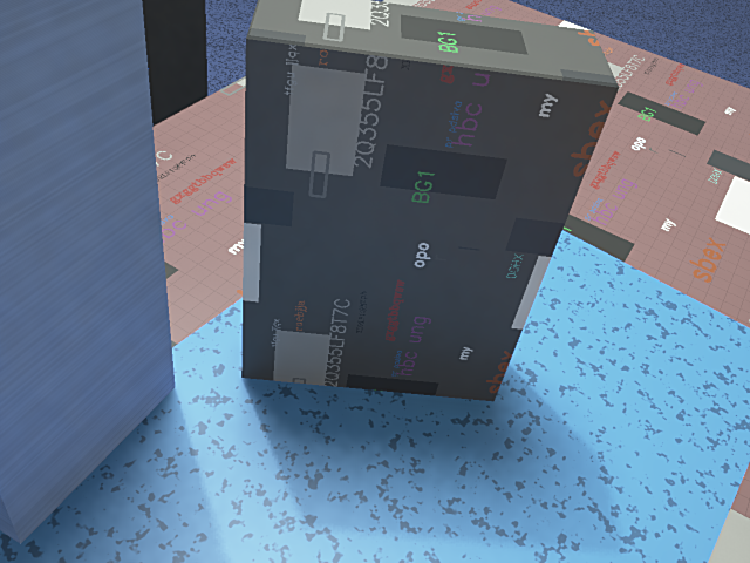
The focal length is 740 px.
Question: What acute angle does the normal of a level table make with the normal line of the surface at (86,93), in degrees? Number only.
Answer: 90

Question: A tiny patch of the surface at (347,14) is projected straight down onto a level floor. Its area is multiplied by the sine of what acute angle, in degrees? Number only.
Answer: 90

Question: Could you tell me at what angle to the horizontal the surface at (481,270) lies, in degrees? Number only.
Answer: 90

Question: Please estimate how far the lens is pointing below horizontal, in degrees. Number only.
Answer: 43

